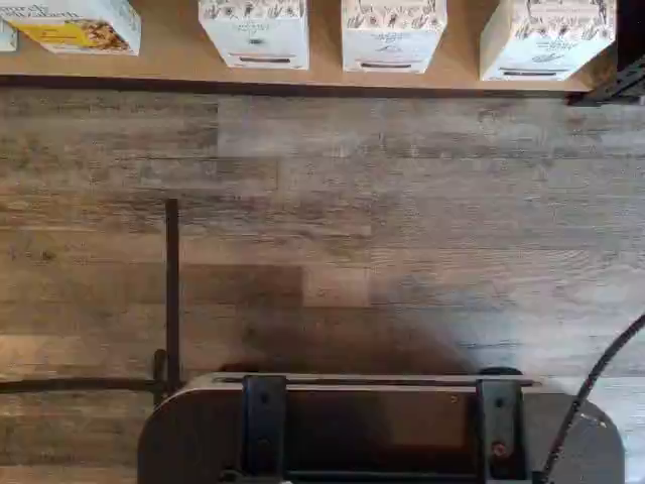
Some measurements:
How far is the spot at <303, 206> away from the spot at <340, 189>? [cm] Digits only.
6.4
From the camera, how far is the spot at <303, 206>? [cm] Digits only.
96.4
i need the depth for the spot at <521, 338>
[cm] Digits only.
95.6
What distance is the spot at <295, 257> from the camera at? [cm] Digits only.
96.4
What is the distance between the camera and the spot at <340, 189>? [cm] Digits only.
96.2
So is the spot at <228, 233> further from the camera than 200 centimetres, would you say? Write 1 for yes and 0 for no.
0
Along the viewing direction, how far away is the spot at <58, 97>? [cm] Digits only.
97.3
